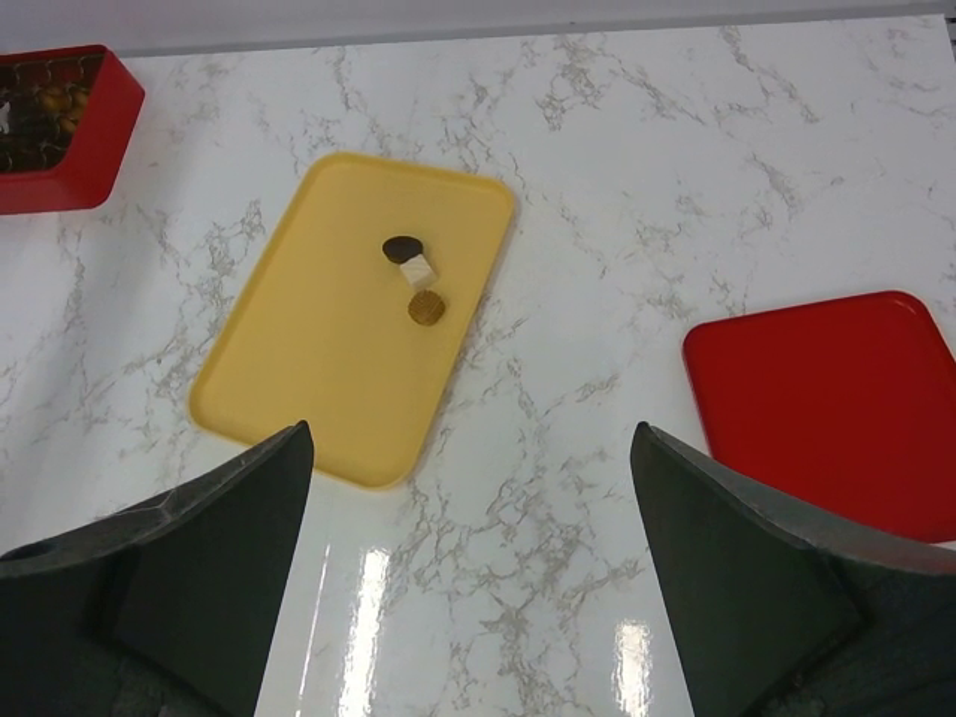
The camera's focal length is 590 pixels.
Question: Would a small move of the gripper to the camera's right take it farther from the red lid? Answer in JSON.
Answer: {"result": "no"}

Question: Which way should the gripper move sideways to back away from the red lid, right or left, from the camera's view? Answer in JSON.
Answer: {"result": "left"}

